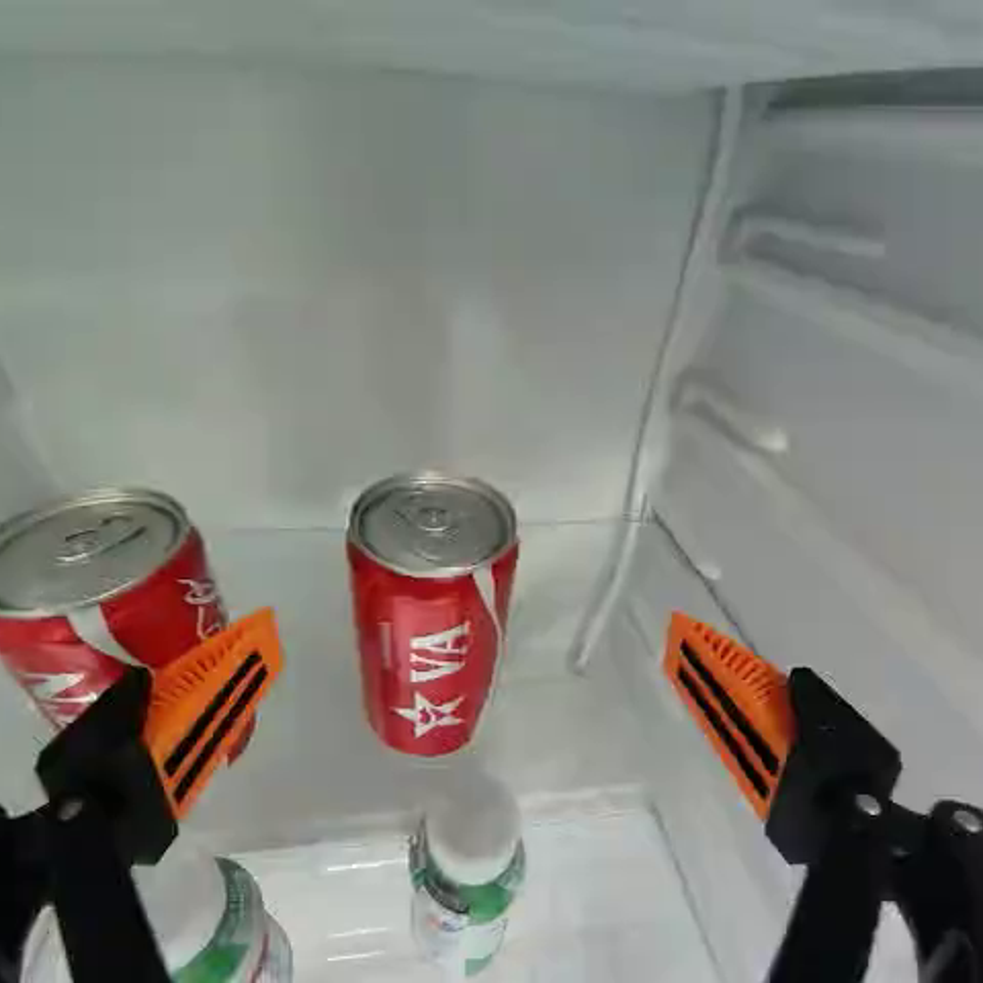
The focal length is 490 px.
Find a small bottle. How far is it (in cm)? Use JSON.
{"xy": [465, 848], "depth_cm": 20.1}
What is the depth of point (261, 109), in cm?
21.3
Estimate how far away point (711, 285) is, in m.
0.275
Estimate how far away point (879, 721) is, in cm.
18.8
